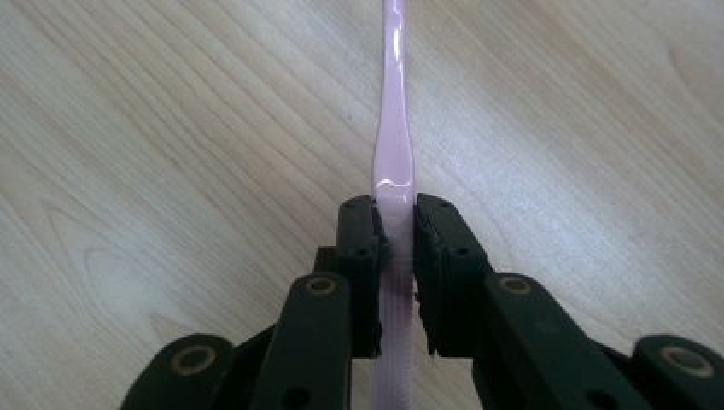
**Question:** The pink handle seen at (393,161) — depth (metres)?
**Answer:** Approximately 0.105 metres.

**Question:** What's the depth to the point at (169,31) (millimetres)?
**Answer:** It's roughly 169 millimetres from the lens.

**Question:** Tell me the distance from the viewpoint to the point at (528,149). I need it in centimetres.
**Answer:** 15.5 centimetres or so.

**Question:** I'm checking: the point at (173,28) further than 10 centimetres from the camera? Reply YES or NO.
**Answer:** YES

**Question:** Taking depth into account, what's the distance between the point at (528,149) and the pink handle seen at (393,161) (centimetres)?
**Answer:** Looks like 7.9 centimetres.

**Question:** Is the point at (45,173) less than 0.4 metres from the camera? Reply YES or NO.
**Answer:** YES

